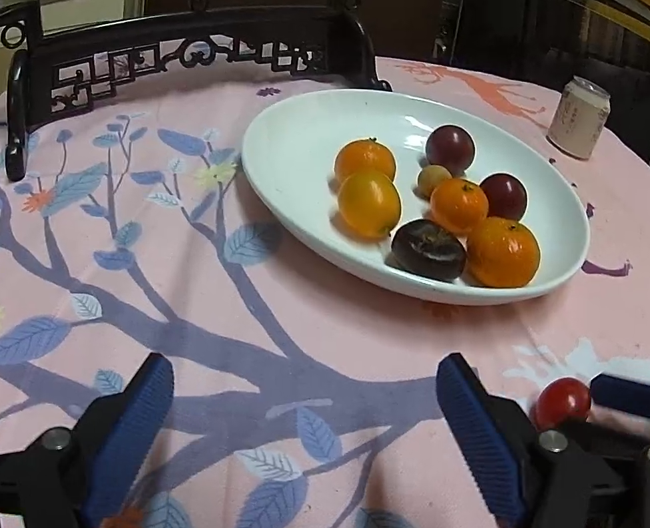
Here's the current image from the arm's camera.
Q: Find the real distance, not the image one, between the surface at 425,403 and the surface at 166,473.
A: 11.8cm.
Q: Quick one: the surface at 166,473 nearer the lens than the surface at 587,303? Reply YES or NO.
A: YES.
Q: Which is the far one, the surface at 214,274 or the surface at 506,114?
A: The surface at 506,114.
Q: How far away does the surface at 14,34 sit from the point where this was shot?
A: 24.0cm.
Q: For this image, determine the depth of the surface at 425,403.
A: 18.1cm.
Q: So how far away from us is the surface at 288,347 in this picture?
A: 19.2cm.
Q: Estimate, in the real 3D scene, the distance from the surface at 14,34 to the surface at 288,347.
A: 35.3cm.
